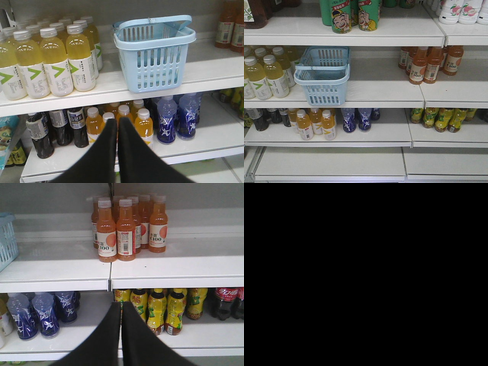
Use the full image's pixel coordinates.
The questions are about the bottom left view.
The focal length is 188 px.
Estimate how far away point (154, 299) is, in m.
0.668
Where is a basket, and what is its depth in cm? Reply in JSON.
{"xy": [6, 240], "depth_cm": 61.6}
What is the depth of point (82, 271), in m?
0.588
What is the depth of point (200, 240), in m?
0.814
